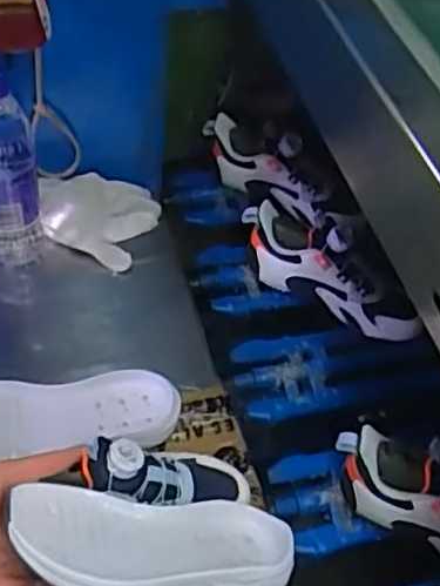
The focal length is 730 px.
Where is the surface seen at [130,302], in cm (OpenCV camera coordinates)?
(-9.8, 1.0, 80.4)

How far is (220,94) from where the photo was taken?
0.874 m

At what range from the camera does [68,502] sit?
55.0 centimetres

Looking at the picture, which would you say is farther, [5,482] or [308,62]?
[308,62]

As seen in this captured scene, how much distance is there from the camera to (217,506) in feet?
1.922

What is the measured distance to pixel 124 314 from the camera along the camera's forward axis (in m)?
0.789

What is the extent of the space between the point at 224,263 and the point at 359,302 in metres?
0.166

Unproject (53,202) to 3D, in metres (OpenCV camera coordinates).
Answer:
(-0.182, -0.099, 0.798)

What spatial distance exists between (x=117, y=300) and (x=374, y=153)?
0.365 metres

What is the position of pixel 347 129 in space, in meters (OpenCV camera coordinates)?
(0.156, -0.199, 0.885)

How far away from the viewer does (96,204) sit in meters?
0.811

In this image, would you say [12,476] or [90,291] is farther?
[90,291]

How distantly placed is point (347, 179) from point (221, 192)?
0.527ft

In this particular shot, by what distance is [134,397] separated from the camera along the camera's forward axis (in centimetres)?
68.6

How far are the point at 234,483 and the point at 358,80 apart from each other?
1.584 feet

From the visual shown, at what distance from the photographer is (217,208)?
35.83 inches

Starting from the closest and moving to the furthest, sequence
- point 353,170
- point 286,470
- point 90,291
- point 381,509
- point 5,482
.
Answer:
point 5,482
point 381,509
point 286,470
point 90,291
point 353,170

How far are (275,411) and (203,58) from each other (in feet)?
1.294

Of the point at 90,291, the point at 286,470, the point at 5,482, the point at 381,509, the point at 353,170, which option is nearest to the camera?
the point at 5,482

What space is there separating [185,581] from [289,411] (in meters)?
0.274

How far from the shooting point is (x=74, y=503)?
21.71 inches

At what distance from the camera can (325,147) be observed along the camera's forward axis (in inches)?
35.90

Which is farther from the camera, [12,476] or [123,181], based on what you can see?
[123,181]
